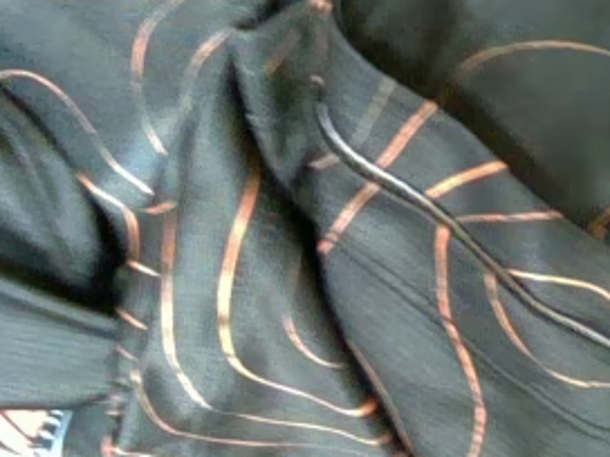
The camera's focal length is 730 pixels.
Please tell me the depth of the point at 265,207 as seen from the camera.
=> ~152mm
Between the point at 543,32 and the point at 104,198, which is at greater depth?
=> The point at 104,198
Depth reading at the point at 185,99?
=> ~176mm
